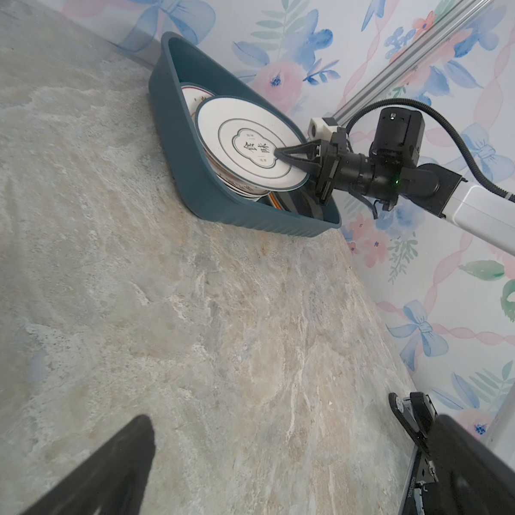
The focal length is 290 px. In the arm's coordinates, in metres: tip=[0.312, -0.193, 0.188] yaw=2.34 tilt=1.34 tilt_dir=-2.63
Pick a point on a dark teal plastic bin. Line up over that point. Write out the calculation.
Dark teal plastic bin: at (217, 197)
Spot straight below the gripper: (84, 496)
Offset right in the picture ≈ 0.006 m
Offset up in the picture ≈ 0.252 m
Picture right, in the arm's axes = (cos(yaw), sin(yaw)) = (cos(2.34), sin(2.34)) = (-0.696, 0.718)
Picture up, in the arm's axes = (-sin(yaw), cos(yaw)) = (-0.718, -0.696)
Move = offset right × picture right + offset up × picture up = 0.006 × (-0.696, 0.718) + 0.252 × (-0.718, -0.696) = (-0.185, -0.171) m
Target = tip + move = (0.312, -0.193) + (-0.185, -0.171) = (0.127, -0.364) m
Distance to move = √((-0.185)² + (-0.171)²) = 0.252 m
Lined up to begin with (within 0.02 m)? 0.252 ≥ 0.02, so no
